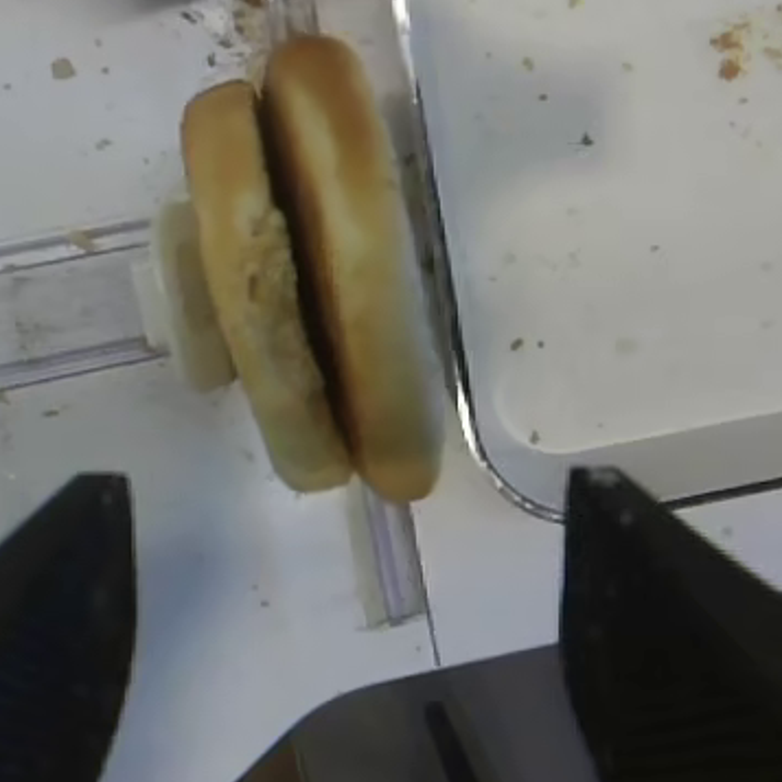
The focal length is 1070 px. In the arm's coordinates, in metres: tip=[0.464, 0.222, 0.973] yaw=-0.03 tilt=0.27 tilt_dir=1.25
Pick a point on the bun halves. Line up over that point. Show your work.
Bun halves: at (312, 263)
Spot straight below the gripper: (313, 416)
Gap right in the picture ≈ -0.001 m
Gap up in the picture ≈ 0.027 m
Picture right, in the arm's axes = (cos(yaw), sin(yaw)) = (cos(-0.03), sin(-0.03)) = (1.000, -0.030)
Picture up, in the arm's axes = (-sin(yaw), cos(yaw)) = (0.030, 1.000)
Move = gap right × picture right + gap up × picture up = -0.001 × (1.000, -0.030) + 0.027 × (0.030, 1.000) = (0.000, 0.027) m
New position = tip + move = (0.464, 0.222) + (0.000, 0.027) = (0.464, 0.249) m
Length of the move = √(0.000² + 0.027²) = 0.027 m
Lined up already (within 0.02 m)? 0.027 ≥ 0.02, so no
